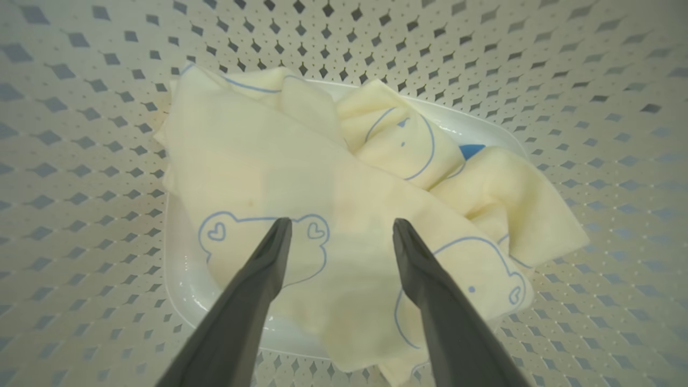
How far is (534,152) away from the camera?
0.509 feet

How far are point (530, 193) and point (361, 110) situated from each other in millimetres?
97

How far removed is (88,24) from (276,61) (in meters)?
0.09

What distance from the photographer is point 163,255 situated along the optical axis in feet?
0.61

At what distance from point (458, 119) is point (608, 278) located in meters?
0.12

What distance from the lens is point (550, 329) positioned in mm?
135

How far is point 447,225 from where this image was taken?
11.2 cm

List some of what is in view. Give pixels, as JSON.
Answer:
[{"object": "clothes", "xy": [301, 177]}]

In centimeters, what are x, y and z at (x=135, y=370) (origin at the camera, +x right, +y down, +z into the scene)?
(-10.7, 9.6, 13.2)

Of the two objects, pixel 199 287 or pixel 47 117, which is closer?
pixel 47 117

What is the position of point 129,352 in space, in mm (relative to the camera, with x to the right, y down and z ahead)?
(-116, 91, 139)

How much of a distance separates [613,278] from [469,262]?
0.239ft

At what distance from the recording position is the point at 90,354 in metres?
0.13

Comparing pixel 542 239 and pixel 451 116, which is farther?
pixel 451 116

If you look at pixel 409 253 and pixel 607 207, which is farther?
pixel 607 207

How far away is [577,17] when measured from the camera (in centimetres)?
8.8

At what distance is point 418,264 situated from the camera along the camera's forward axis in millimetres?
81

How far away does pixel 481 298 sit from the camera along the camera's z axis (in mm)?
111
